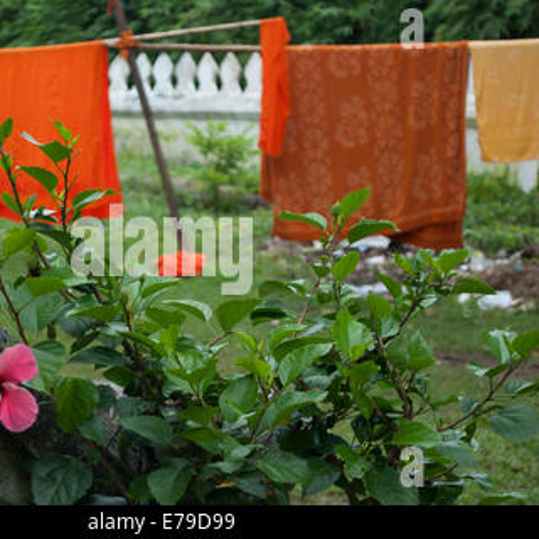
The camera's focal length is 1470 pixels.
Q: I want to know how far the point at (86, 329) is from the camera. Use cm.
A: That's 166.5 cm.
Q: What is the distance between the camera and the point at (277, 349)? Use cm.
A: About 166.8 cm.
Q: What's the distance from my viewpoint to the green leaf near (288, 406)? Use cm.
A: About 160.4 cm from the camera.
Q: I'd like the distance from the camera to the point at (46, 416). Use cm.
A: I'd estimate 163.7 cm.
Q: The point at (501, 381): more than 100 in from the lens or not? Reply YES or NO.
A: NO
